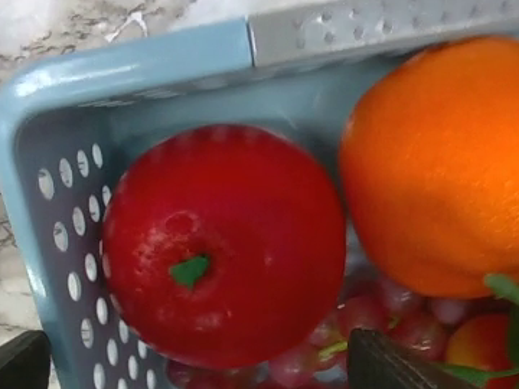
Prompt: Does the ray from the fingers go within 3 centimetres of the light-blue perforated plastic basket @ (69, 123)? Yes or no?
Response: No.

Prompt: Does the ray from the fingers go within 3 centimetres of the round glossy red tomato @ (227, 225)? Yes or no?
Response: Yes.

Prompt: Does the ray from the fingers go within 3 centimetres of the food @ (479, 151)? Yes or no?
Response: No.

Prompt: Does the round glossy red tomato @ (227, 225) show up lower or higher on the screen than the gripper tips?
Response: Higher.

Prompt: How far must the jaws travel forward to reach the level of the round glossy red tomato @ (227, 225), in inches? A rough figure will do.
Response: 1 inch.

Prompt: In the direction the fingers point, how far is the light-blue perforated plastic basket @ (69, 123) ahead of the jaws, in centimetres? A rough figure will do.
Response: 6 centimetres.

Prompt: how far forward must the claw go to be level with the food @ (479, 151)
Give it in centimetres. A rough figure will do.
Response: 3 centimetres.

